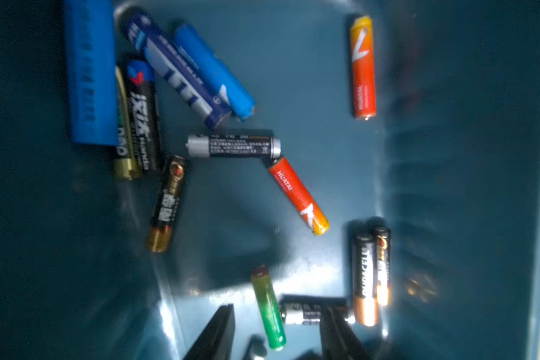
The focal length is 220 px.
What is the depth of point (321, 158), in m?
0.119
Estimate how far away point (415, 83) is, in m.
0.106
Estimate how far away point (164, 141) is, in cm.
10.2
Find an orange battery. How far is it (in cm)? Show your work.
Location: (282, 173)
Endpoints: (274, 160), (324, 233)
Size in the image = √((324 - 274)² + (233 - 160)²) = 88 px
Real size ≈ 4.6 cm
Depth = focal length × real size / size in the image = 220 × 4.6 / 88 = 11.5 cm
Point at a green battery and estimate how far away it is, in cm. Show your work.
Location: (261, 281)
Endpoints: (257, 267), (280, 349)
Size in the image = √((280 - 257)² + (349 - 267)²) = 85 px
Real size ≈ 4.5 cm
Depth = focal length × real size / size in the image = 220 × 4.5 / 85 = 11.6 cm
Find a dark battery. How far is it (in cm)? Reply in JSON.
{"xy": [139, 71], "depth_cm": 9.0}
